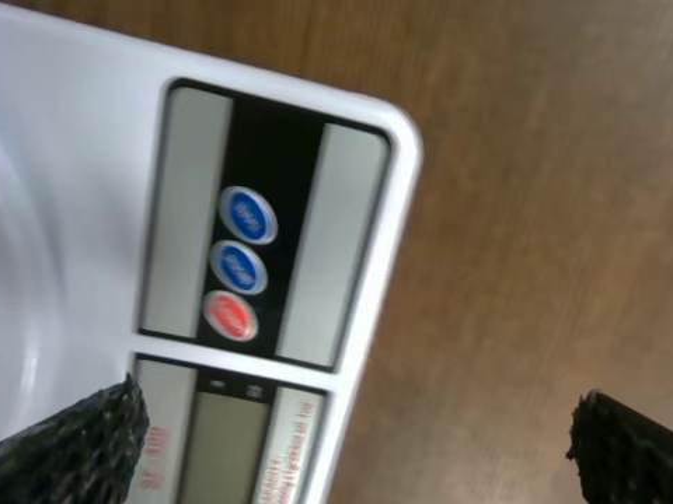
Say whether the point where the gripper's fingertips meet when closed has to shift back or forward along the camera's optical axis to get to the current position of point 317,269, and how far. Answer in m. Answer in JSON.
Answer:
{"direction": "forward", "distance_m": 0.026}

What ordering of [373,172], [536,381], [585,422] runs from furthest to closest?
[536,381] > [373,172] > [585,422]

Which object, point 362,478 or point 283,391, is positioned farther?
point 362,478

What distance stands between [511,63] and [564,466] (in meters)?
0.126

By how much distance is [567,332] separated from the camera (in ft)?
0.430

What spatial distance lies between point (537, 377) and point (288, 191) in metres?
0.094

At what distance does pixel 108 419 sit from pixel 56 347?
0.054 metres

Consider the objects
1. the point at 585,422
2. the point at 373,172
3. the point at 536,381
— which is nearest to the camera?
the point at 585,422

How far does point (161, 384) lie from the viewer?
13.3cm

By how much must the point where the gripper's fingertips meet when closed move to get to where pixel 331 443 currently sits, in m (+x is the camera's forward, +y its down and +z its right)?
(0.041, 0.023, -0.007)

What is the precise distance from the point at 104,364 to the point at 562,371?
0.440 ft

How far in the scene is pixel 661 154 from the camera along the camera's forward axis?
0.115 meters

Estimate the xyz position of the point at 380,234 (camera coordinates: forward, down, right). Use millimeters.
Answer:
(118, -5, 12)

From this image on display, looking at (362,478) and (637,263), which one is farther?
(362,478)

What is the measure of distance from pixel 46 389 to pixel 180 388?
35 millimetres

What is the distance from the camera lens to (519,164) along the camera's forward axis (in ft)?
0.399

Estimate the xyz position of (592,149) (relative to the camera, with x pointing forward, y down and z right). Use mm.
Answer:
(118, -28, 69)

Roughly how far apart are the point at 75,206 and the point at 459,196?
3.95 inches

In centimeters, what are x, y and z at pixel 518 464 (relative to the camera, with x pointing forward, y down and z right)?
(14.4, 7.0, 6.0)

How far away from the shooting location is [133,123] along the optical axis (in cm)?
11.3

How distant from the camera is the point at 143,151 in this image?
11.4 cm

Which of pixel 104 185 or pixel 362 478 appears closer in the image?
pixel 104 185

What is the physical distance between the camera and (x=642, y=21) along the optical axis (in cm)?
10.8

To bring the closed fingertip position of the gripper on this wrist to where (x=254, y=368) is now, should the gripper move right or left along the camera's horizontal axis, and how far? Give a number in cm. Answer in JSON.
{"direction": "left", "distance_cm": 2.9}

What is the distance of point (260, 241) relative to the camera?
11.9 centimetres

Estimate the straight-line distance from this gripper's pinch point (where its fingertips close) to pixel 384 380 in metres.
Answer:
0.051

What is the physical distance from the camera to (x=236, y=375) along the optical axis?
0.431 feet
